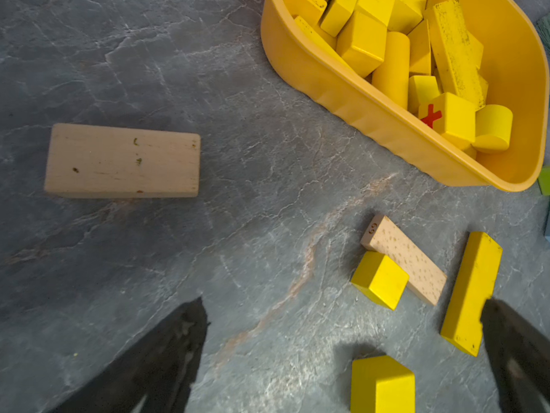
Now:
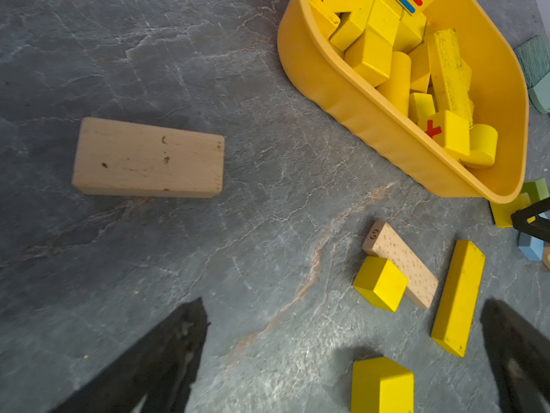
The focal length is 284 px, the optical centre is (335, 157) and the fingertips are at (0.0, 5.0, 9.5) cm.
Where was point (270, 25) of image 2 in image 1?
[255, 16]
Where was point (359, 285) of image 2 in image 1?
[356, 282]
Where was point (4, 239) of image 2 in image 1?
out of view
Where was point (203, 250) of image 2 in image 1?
[189, 249]
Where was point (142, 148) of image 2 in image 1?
[113, 151]
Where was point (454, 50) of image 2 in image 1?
[458, 23]
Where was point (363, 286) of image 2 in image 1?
[360, 282]
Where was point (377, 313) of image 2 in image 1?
[378, 310]
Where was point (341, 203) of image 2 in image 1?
[337, 197]
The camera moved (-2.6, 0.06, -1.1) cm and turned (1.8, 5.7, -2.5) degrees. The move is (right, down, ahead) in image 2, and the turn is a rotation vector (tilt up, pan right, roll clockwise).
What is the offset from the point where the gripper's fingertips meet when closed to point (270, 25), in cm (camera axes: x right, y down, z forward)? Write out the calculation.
In image 1: (255, 16)
Lens distortion: small
Without the rotation = (255, 16) rotated by (-1.8, -5.7, 2.5) degrees = (231, 19)
Parallax in x = 231 - 270 = -39 px
Pixels from centre = 231 - 335 = -104 px
Depth = (focal length * move right - pixels from centre * move ahead) / parallax = (284 * (-2.6) - (-104) * (-1.1)) / (-39) = (-738.4 - 114.4) / (-39) = -852.8 / (-39) = 21.9 cm
Right of the camera ~ -5.0 cm
Down from the camera ~ -9.5 cm
Offset = (right, down, depth) - fingertips = (-5.0, -9.5, 21.9) - (0.0, 5.0, 9.5) = (-5.0, -14.5, 12.4) cm
Would the fingertips close on that exact spot? no
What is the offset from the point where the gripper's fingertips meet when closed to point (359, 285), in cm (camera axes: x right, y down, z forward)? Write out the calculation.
In image 1: (356, 282)
Lens distortion: small
Without the rotation = (356, 282) rotated by (-1.8, -5.7, 2.5) degrees = (322, 293)
Parallax in x = 322 - 359 = -37 px
Pixels from centre = 322 - 335 = -13 px
Depth = (focal length * move right - pixels from centre * move ahead) / parallax = (284 * (-2.6) - (-13) * (-1.1)) / (-37) = (-738.4 - 14.3) / (-37) = -752.7 / (-37) = 20.3 cm
Right of the camera ~ 1.7 cm
Down from the camera ~ 8.6 cm
Offset = (right, down, depth) - fingertips = (1.7, 8.6, 20.3) - (0.0, 5.0, 9.5) = (1.7, 3.6, 10.8) cm
Would the fingertips close on that exact spot? no
